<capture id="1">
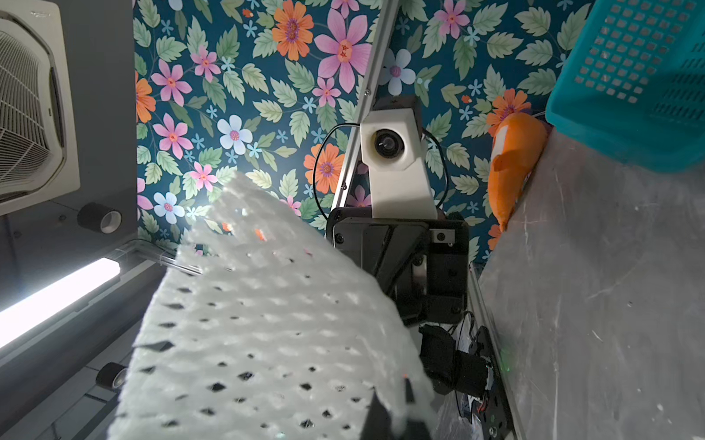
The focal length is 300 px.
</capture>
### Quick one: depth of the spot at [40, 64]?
approx. 151 cm

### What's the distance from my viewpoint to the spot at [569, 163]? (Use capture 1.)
approx. 47 cm

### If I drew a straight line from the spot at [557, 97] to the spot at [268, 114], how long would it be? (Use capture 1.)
approx. 60 cm

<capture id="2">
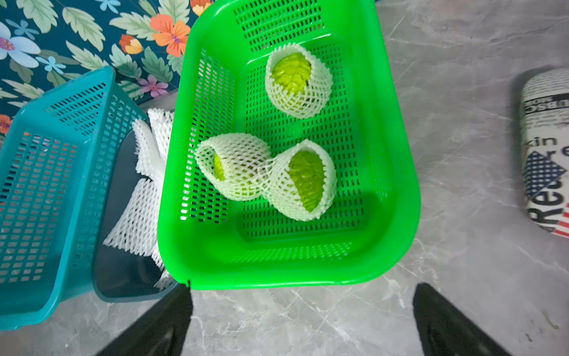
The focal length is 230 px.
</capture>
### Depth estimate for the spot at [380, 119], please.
approx. 21 cm

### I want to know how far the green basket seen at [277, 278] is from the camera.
approx. 20 cm

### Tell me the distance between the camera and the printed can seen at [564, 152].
approx. 19 cm

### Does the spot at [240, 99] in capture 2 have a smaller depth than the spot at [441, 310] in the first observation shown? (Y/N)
N

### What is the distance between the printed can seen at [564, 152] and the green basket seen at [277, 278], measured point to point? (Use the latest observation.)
approx. 28 cm

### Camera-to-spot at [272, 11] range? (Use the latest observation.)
approx. 34 cm

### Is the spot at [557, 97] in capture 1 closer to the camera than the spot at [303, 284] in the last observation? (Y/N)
N

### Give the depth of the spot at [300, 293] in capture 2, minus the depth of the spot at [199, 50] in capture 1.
-43 cm

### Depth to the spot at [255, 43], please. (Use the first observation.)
approx. 69 cm

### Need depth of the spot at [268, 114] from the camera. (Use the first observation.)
approx. 74 cm

